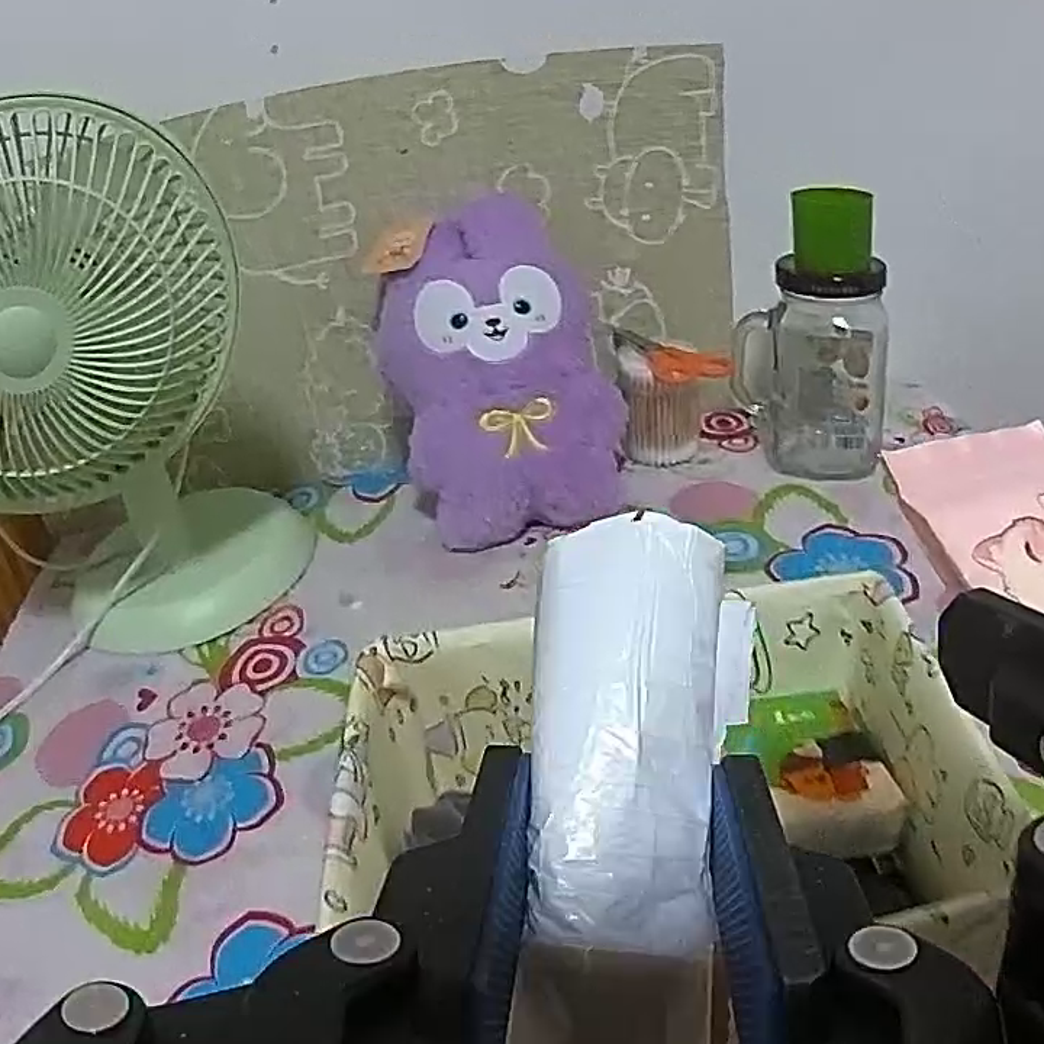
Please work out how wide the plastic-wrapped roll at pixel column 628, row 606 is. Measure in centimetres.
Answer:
2.5 centimetres
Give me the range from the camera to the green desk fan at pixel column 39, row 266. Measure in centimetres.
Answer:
32.6 centimetres
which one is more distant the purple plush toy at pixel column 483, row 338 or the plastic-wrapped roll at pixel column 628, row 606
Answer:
the purple plush toy
